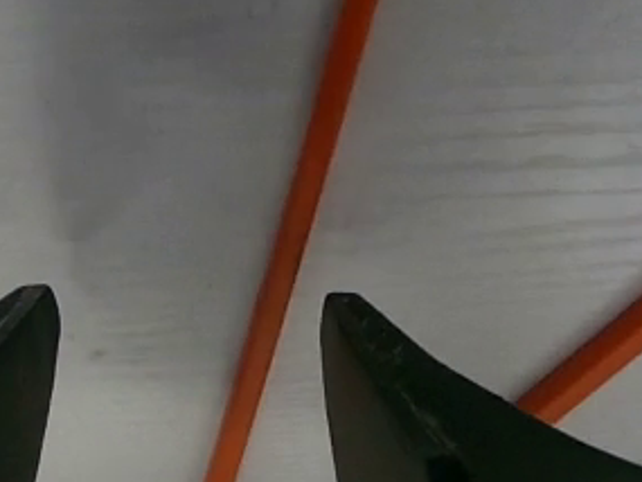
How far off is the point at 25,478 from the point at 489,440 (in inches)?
2.79

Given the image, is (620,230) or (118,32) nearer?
(118,32)

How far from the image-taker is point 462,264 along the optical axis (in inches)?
6.27

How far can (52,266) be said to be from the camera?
6.19 inches

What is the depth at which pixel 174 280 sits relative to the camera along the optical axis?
160mm

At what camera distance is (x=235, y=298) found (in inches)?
6.46

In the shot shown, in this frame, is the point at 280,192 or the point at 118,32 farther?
the point at 280,192

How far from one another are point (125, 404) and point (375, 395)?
0.332 ft

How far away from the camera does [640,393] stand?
0.186 metres

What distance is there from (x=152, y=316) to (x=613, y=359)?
88 millimetres

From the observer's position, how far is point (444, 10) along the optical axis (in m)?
0.124

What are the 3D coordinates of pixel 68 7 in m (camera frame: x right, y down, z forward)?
(-0.036, -0.033, 0.121)

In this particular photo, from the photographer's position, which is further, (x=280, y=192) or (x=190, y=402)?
(x=190, y=402)

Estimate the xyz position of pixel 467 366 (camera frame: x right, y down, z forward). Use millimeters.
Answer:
(28, 25, 179)

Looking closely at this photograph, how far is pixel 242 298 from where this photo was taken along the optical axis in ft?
0.539

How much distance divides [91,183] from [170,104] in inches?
0.84

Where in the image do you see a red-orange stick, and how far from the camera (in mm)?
[302, 206], 147 mm

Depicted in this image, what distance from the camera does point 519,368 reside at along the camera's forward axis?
180 millimetres
